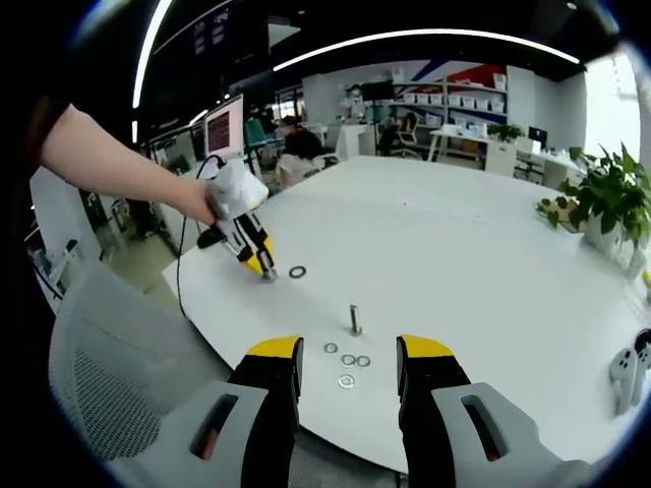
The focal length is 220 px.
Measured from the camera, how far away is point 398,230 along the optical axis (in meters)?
0.513

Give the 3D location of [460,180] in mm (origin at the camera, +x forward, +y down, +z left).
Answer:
(790, -265, -507)

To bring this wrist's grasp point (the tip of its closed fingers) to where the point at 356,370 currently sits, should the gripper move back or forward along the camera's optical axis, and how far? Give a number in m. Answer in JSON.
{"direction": "forward", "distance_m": 0.118}

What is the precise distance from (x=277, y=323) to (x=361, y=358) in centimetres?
14.7

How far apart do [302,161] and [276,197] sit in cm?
181.3

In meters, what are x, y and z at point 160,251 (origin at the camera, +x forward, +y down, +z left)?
(2.166, 0.123, 2.473)

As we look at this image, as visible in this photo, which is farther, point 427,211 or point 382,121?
point 382,121

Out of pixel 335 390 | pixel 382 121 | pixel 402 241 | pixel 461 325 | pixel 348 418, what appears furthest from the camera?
pixel 382 121

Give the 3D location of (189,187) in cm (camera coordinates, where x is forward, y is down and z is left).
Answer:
(26.8, -8.6, 23.7)

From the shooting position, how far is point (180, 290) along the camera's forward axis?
40.1cm

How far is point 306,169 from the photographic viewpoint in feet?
8.037

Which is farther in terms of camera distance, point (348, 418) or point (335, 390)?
point (335, 390)

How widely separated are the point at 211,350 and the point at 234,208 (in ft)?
0.770

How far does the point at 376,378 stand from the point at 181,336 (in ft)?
1.148

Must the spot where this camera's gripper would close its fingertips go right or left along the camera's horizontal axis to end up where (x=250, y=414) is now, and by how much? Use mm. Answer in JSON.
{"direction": "left", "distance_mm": 38}

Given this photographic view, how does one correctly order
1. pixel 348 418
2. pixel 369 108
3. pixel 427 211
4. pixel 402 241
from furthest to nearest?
pixel 369 108 → pixel 427 211 → pixel 402 241 → pixel 348 418

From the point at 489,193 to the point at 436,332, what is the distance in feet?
2.176

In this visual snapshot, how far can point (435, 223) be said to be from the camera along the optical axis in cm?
52.3

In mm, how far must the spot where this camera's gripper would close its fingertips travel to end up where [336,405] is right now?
163

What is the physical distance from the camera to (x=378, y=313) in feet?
1.053

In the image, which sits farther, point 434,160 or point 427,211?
point 434,160

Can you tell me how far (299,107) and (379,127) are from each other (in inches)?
116.44

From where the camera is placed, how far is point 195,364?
0.248 m

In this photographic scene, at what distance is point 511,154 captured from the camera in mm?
1918

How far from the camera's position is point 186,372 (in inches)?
9.12

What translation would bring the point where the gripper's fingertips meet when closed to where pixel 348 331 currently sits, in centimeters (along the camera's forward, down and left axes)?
(17.2, 7.7, 0.1)

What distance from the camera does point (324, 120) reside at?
5.468 meters
